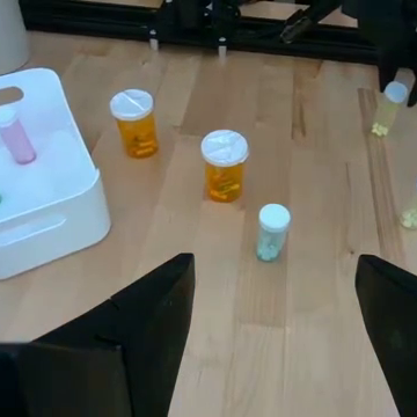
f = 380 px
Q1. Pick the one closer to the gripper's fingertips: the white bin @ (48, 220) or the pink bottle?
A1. white bin

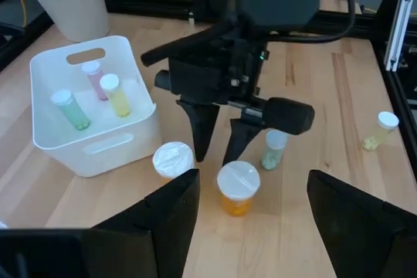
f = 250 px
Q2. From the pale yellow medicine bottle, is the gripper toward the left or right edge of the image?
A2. left

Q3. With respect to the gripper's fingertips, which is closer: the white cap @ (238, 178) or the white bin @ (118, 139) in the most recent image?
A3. white cap

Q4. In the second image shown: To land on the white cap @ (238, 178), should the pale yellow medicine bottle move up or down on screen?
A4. down

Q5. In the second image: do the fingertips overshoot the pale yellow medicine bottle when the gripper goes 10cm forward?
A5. Nope

